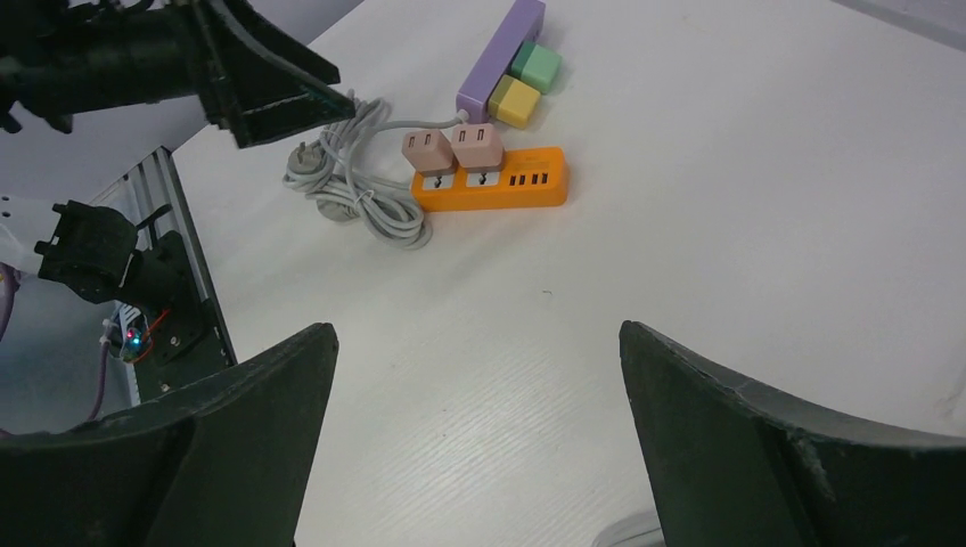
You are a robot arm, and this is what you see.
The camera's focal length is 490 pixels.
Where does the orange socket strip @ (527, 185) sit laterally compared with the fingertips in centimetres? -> 4.6 cm right
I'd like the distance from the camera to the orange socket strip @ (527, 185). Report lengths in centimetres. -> about 46.4 cm
